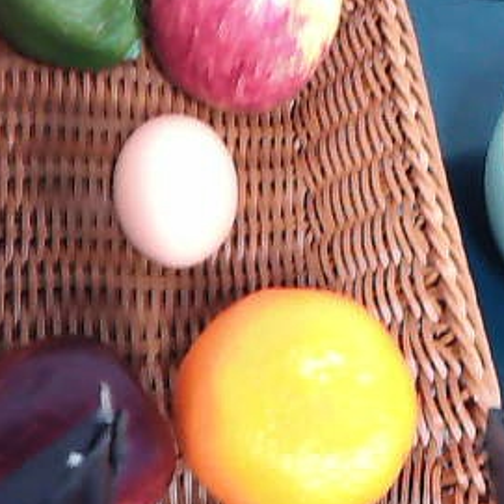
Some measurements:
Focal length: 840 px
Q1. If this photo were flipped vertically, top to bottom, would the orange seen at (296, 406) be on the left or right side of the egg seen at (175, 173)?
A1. Right.

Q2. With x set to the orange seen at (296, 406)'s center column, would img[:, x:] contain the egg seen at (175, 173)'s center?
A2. No.

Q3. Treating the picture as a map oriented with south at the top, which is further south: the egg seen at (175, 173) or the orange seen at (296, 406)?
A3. The egg.

